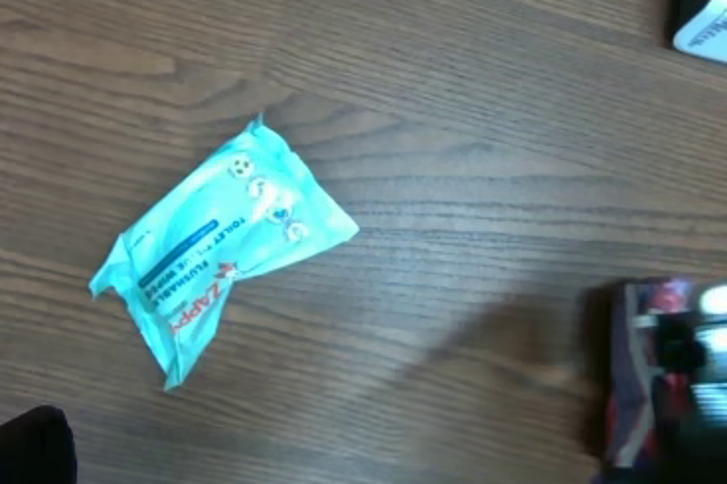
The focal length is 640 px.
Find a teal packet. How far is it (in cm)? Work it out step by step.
Position in the image: (247, 216)
Edge pixels: (135, 320), (310, 172)
Apparent size = sqrt((310 - 135)**2 + (320 - 172)**2) = 229 px
True size ~ 11.8 cm
Depth = focal length * true size / apparent size = 640 * 11.8 / 229 = 33.0 cm
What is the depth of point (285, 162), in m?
0.34
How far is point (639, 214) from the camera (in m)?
0.39
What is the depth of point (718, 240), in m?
0.40
